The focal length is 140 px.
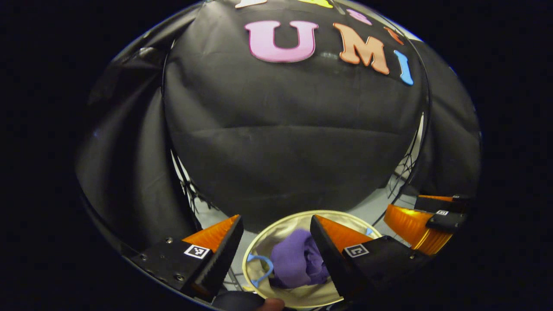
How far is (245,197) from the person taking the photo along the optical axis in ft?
1.982

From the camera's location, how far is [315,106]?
45.9 centimetres

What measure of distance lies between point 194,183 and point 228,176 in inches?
7.85

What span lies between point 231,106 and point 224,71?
0.153m

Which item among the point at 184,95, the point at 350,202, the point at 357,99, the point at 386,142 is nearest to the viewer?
the point at 184,95

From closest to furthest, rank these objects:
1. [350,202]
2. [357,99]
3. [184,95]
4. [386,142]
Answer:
[184,95], [357,99], [386,142], [350,202]

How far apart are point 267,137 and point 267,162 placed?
0.108 m

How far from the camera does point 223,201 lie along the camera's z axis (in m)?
0.610

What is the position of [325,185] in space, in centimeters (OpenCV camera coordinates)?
(23.7, 16.1, 62.0)

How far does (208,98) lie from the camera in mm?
396

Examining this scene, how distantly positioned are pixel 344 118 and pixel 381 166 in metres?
0.407

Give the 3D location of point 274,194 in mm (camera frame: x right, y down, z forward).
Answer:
(-10, 204, 612)

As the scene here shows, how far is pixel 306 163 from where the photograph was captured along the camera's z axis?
0.554 metres

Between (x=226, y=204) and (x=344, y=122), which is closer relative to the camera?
(x=344, y=122)

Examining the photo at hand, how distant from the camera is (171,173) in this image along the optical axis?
393 millimetres

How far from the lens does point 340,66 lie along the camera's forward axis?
0.384 meters

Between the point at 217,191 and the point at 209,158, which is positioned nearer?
the point at 209,158

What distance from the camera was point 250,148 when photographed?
498mm

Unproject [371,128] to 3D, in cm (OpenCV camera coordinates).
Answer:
(42.8, -14.1, 50.9)

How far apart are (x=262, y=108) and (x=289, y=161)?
0.249 meters

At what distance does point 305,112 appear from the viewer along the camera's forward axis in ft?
1.529

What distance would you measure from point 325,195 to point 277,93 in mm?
584

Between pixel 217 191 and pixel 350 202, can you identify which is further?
pixel 350 202
